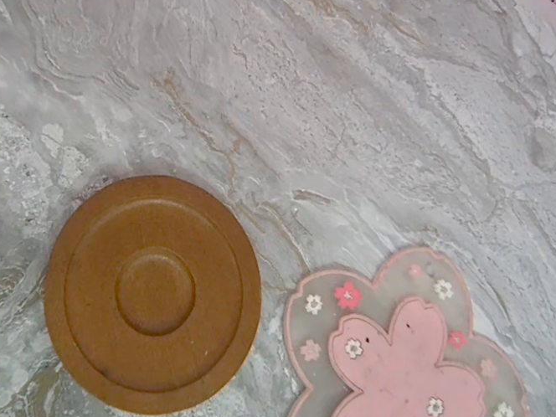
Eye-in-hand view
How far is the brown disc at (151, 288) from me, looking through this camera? 28.4 cm
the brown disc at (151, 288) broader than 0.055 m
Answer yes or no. yes
